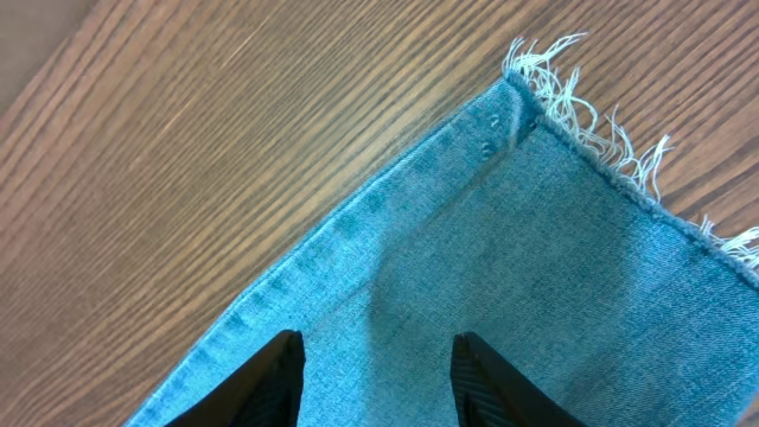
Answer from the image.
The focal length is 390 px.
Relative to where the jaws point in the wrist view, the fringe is 3.1 cm up.
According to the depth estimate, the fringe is 14.9 cm from the camera.
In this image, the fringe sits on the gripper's right.
